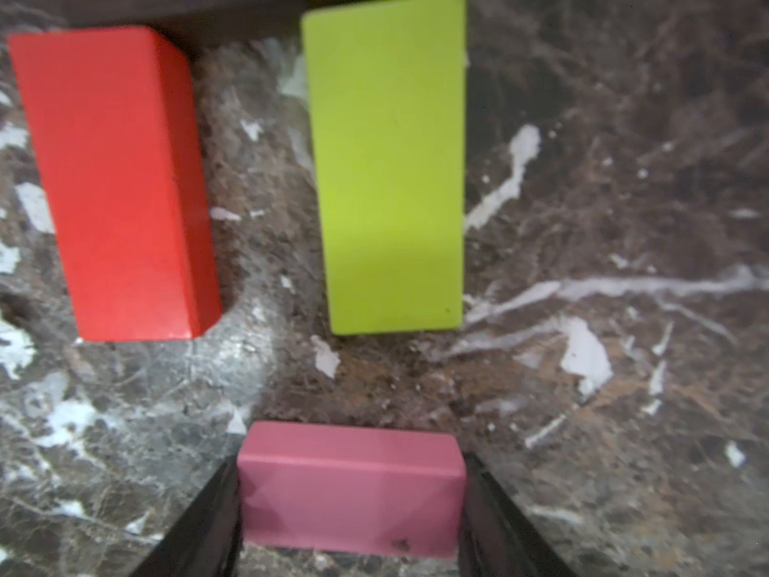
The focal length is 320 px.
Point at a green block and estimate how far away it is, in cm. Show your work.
Pixel: (385, 53)
Opposite edges: (316, 169), (463, 161)
Size in the image = √((463 - 316)² + (169 - 161)²) = 147 px
Real size ≈ 2.9 cm
Distance = focal length · real size / size in the image = 320 · 2.9 / 147 = 6.3 cm
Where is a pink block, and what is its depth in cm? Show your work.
Pixel: (353, 489)
Opposite edges: (240, 481), (462, 498)
Size in the image = √((462 - 240)² + (498 - 481)²) = 223 px
Real size ≈ 5.8 cm
Distance = focal length · real size / size in the image = 320 · 5.8 / 223 = 8.3 cm
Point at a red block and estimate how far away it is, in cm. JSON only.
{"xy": [106, 81], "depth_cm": 6.4}
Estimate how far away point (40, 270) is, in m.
0.091
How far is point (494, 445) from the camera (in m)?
0.097
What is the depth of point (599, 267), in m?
0.082
